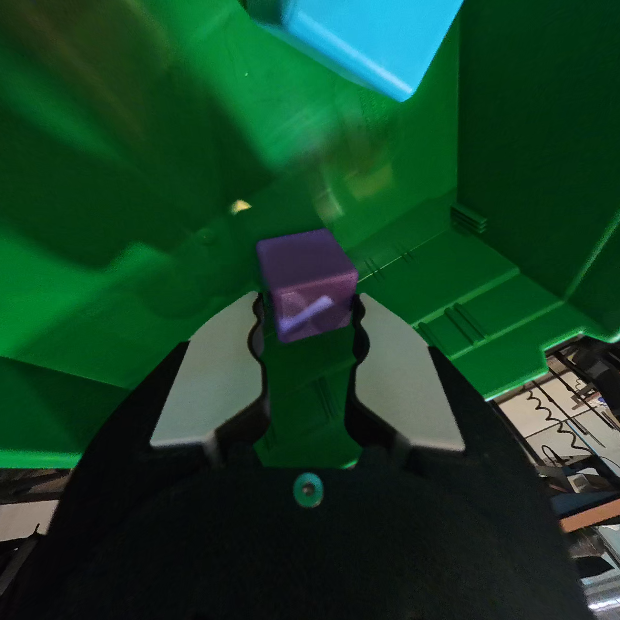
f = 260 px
[request] I'm wondering how far the purple cube @ <308, 285> is from pixel <331, 182>.
[reply] 5.5 centimetres
[request] Is the light blue block @ <362, 40> or the purple cube @ <308, 285> the nearer one?
[reply] the light blue block
[request] Give me the depth of the green bin @ <134, 167>.
[reply] 9.8 centimetres
[request] camera to pixel <610, 43> longer than camera to pixel <471, 539>? Reply YES or NO.
[reply] YES
[request] depth from camera for pixel <331, 182>
[reply] 12.8 centimetres
